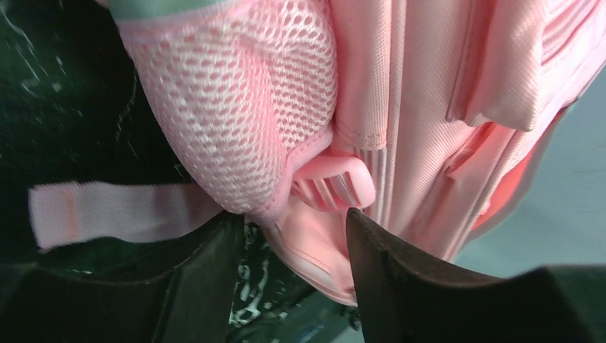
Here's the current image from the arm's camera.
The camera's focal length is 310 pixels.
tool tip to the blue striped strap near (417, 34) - no blue striped strap visible
